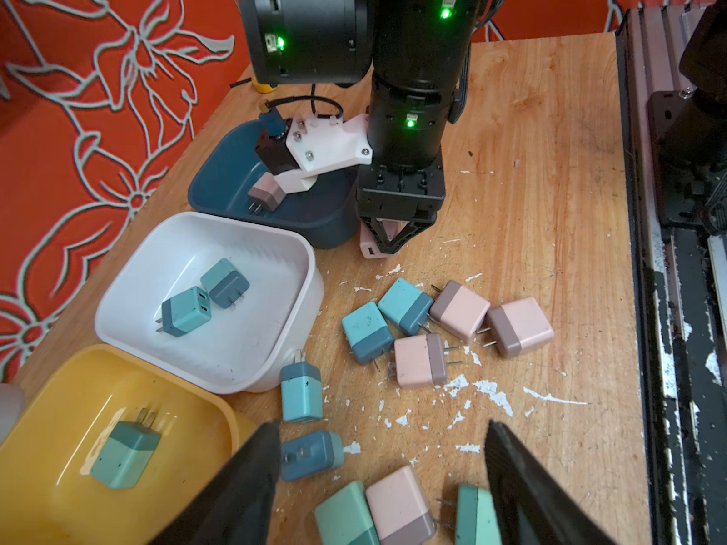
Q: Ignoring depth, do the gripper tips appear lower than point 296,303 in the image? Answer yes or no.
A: yes
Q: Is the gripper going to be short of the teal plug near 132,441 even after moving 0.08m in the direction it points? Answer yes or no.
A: yes
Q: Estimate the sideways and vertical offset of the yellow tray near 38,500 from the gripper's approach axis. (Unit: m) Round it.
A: left: 0.34m, then down: 0.24m
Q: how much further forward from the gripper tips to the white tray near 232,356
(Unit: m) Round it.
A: 0.20m
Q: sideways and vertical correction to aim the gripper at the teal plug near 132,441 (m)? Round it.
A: left: 0.24m, then down: 0.19m
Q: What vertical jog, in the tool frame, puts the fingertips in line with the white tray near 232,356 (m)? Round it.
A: down: 0.16m
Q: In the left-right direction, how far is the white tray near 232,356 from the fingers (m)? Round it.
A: left: 0.17m
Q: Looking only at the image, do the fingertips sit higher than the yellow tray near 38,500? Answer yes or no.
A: yes
